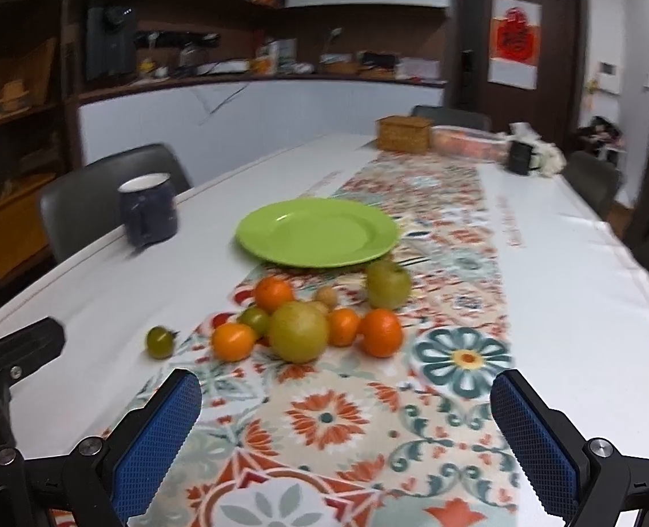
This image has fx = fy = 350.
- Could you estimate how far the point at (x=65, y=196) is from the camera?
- 0.477 meters.
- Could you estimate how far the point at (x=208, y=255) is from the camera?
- 0.444 meters.
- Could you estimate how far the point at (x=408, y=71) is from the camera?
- 2.026 meters.
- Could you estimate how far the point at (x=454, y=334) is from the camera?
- 0.313 meters.
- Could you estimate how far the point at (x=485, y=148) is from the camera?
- 0.980 meters.
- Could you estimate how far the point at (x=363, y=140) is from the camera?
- 1.191 meters.
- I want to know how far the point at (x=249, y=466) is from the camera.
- 0.198 meters.
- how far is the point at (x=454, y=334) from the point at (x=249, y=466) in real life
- 0.217 meters.
